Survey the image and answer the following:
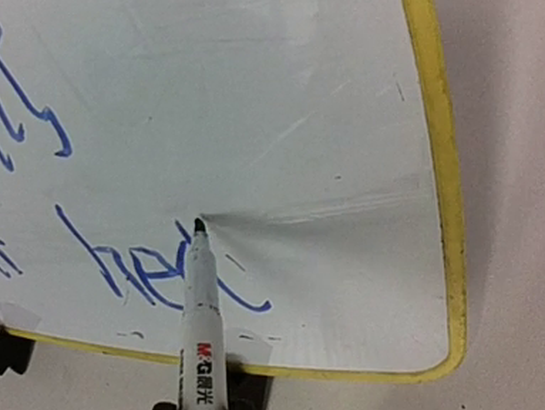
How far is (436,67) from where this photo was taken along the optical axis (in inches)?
3.83

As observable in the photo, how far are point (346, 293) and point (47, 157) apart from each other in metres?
0.105

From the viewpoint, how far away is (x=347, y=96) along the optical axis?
108 millimetres

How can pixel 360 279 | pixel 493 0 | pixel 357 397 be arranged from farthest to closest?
1. pixel 493 0
2. pixel 357 397
3. pixel 360 279

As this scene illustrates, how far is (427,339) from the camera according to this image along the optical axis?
15.3 centimetres

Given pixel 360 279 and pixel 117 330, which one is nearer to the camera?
pixel 360 279

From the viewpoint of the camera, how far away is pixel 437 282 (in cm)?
13.6

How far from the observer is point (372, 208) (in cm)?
12.6

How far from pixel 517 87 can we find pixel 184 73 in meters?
0.179

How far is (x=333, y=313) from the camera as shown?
0.157m

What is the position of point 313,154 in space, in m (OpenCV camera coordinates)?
(0.010, -0.012, 0.120)

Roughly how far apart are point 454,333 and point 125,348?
5.74 inches

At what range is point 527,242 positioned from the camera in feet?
0.625

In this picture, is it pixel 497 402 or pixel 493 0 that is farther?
pixel 493 0

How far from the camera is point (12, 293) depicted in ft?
0.716

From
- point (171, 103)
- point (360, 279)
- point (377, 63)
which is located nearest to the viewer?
point (377, 63)

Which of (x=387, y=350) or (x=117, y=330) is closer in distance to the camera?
(x=387, y=350)

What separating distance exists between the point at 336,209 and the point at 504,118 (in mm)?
135

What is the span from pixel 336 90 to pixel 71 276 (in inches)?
5.46

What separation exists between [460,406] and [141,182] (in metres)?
0.147

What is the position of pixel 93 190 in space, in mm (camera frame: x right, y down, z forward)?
(-57, -4, 150)

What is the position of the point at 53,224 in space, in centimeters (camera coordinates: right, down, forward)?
(-8.1, 0.8, 16.9)

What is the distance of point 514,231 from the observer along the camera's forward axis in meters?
0.194
